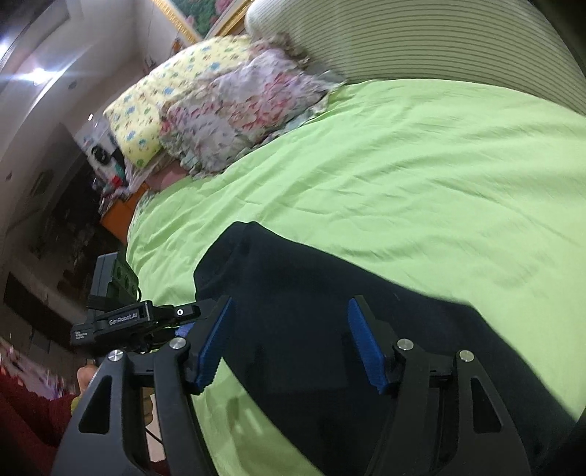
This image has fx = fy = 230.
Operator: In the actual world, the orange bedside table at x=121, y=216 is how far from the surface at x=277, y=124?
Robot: 201.6 cm
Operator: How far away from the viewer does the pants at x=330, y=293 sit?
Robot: 16.7 cm
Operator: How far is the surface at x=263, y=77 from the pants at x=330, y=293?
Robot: 50.7 cm
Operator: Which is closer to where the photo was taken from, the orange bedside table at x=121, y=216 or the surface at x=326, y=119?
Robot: the surface at x=326, y=119
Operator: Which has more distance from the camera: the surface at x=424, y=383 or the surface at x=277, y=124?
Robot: the surface at x=277, y=124
